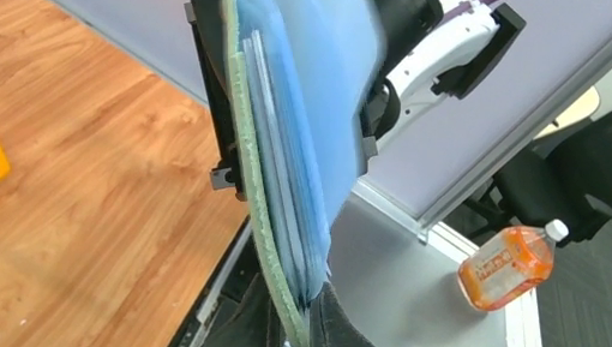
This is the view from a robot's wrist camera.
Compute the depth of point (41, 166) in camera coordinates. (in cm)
64cm.

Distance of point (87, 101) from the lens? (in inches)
30in.

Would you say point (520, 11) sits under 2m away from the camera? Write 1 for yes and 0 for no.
1

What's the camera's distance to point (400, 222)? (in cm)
97cm.

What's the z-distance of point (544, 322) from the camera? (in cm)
259cm.

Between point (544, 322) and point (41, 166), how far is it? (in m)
2.61m.

